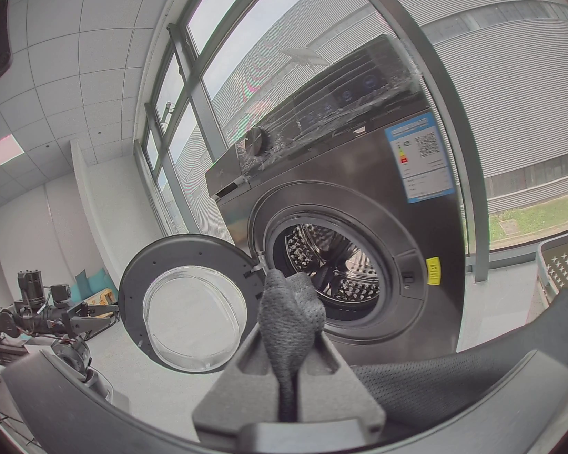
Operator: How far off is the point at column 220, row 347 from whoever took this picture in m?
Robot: 0.490 meters
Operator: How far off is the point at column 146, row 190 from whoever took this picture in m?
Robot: 3.196 meters
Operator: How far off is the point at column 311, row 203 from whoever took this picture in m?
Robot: 0.342 meters
